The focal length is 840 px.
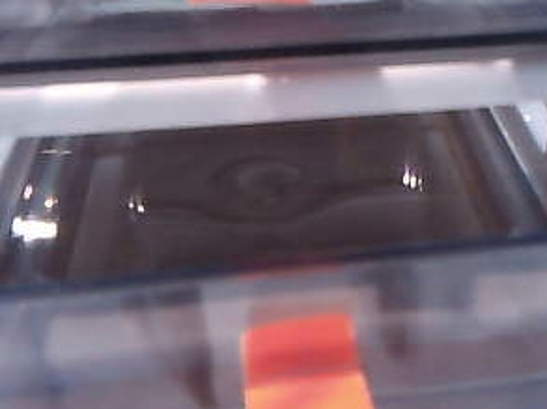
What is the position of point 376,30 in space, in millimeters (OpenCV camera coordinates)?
(14, -25, 119)

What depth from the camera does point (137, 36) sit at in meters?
0.120

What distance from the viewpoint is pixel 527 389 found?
0.144 m

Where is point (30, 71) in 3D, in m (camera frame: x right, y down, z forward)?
(-0.033, -0.018, 0.123)

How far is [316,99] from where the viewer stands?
120 mm

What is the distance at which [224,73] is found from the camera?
120 mm

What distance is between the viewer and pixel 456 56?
0.394 ft

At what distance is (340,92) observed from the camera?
4.73 inches

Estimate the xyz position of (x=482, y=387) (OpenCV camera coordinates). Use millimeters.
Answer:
(36, 32, 143)

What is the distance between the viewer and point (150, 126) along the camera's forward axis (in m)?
0.121

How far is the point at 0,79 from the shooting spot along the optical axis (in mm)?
122

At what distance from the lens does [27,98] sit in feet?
0.394
